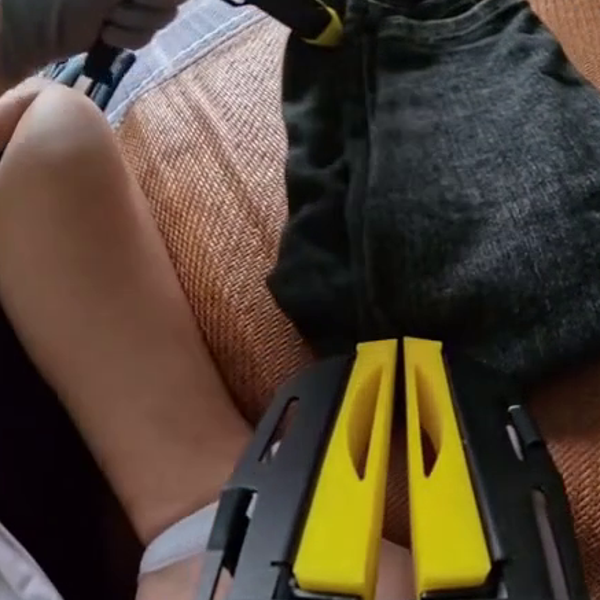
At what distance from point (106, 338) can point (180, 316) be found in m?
0.047

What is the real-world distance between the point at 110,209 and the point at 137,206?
0.035 meters

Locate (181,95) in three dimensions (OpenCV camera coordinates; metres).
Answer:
(-0.137, -0.218, 0.392)

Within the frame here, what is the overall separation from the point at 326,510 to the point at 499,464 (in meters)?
0.037

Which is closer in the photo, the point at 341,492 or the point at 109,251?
the point at 341,492

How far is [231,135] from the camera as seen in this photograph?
32.1 centimetres

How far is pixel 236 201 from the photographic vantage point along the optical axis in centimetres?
28.3

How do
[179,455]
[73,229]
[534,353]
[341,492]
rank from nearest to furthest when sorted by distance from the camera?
[341,492]
[534,353]
[179,455]
[73,229]

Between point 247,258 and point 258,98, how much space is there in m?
0.172

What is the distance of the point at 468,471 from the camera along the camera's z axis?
6.8 cm

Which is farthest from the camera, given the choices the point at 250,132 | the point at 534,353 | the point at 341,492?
the point at 250,132

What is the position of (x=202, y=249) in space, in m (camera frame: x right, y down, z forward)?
(-0.070, -0.036, 0.278)

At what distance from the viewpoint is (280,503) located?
70 millimetres

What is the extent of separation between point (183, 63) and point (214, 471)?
461 mm

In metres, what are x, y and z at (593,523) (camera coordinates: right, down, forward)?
(0.125, 0.099, 0.116)

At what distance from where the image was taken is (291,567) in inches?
2.31

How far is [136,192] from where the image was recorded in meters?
0.299

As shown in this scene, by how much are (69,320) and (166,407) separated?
0.084 m

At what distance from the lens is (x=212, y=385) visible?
212mm

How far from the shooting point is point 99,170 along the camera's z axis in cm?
24.9

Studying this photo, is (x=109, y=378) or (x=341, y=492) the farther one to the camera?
(x=109, y=378)

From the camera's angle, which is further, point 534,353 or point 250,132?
point 250,132

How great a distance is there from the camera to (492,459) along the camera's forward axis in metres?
0.068
